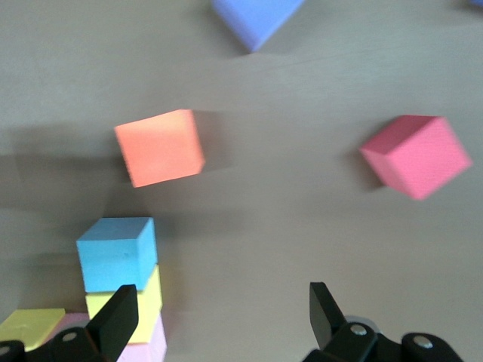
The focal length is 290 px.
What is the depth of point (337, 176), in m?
0.344
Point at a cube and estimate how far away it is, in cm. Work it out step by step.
Position in the image: (416, 154)
Opposite edges: (381, 180), (451, 129)
Size in the image = sqrt((451 - 381)^2 + (180 - 129)^2) = 87 px
Real size ≈ 8.8 cm
Distance = focal length * real size / size in the image = 290 * 8.8 / 87 = 29.3 cm
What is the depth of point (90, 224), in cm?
34.2
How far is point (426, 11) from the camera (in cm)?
30.2
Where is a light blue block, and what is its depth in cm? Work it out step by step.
Position in the image: (118, 256)
Opposite edges: (79, 256), (156, 252)
Size in the image = sqrt((156 - 79)^2 + (256 - 252)^2) = 77 px
Real size ≈ 8.2 cm
Distance = focal length * real size / size in the image = 290 * 8.2 / 77 = 30.9 cm
